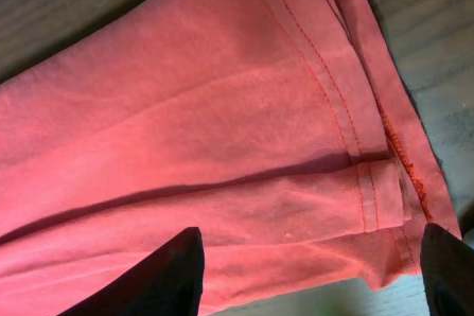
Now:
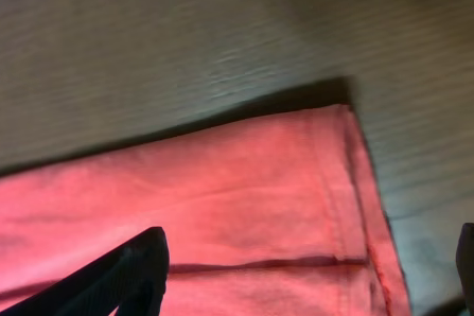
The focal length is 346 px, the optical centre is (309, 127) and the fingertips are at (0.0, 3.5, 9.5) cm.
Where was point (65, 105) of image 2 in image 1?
out of view
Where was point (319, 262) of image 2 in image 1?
[329, 165]
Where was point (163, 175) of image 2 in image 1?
[98, 81]
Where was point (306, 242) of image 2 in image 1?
[307, 139]
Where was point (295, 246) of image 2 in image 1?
[294, 147]
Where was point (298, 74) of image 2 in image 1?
out of view
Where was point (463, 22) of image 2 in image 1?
out of view
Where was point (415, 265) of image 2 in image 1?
[452, 147]
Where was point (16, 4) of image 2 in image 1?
out of view
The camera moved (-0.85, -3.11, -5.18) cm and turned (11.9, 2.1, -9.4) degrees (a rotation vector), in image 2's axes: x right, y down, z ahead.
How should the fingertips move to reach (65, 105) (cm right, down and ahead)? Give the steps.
Same point in image 1: out of view, so can't triangulate
Depth by eye: about 19.3 cm
Right of the camera: about -13.8 cm
Down from the camera: about -1.3 cm
Offset = (right, down, depth) - fingertips = (-13.8, -1.3, 19.3) - (0.0, 3.5, 9.5) = (-13.8, -4.8, 9.8) cm
Would the fingertips close on that exact spot? no
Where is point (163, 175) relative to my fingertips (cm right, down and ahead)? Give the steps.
Same point in image 1: (98, 81)
Lens distortion: small
Corrected for the turn = (98, 81) rotated by (-11.9, -2.1, 9.4) degrees = (88, 118)
Shift in x = 88 - 163 = -75 px
Pixels from centre = 88 - 309 = -221 px
Depth = (focal length * move right - pixels from centre * move ahead) / shift = (346 * (-0.85) - (-221) * (-5.18)) / (-75) = (-294.1 - 1144.78) / (-75) = -1438.88 / (-75) = 19.2 cm
Right of the camera = (x - centre x) * depth / focal length = (163 - 309) * 19.2 / 346 = -8.1 cm
Down from the camera = (y - centre y) * depth / focal length = (175 - 127) * 19.2 / 346 = 2.7 cm
Offset = (right, down, depth) - fingertips = (-8.1, 2.7, 19.2) - (0.0, 3.5, 9.5) = (-8.1, -0.8, 9.7) cm
Would the fingertips close on that exact spot? no
